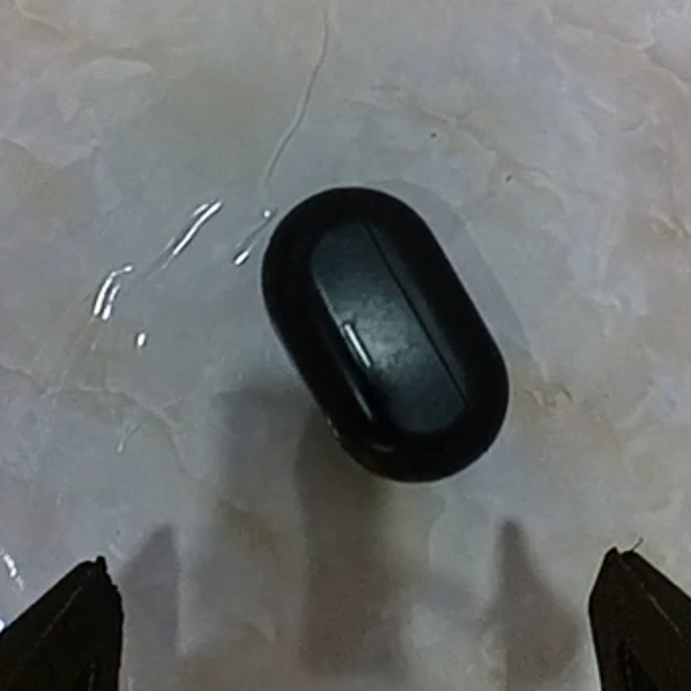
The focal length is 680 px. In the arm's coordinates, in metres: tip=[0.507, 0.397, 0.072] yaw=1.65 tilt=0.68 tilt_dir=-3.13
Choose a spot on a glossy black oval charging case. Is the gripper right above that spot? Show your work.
Glossy black oval charging case: pixel (383, 333)
Going straight down, the gripper lands at: (344, 539)
Gap right in the picture ≈ 0.008 m
Gap up in the picture ≈ 0.045 m
Picture right, in the arm's axes = (cos(yaw), sin(yaw)) = (cos(1.65), sin(1.65)) = (-0.079, 0.997)
Picture up, in the arm's axes = (-sin(yaw), cos(yaw)) = (-0.997, -0.079)
Move = gap right × picture right + gap up × picture up = 0.008 × (-0.079, 0.997) + 0.045 × (-0.997, -0.079) = (-0.045, 0.004) m
New position = tip + move = (0.507, 0.397) + (-0.045, 0.004) = (0.462, 0.401) m
Length of the move = √((-0.045)² + 0.004²) = 0.045 m
Lined up (within 0.02 m)? 0.045 ≥ 0.02, so no
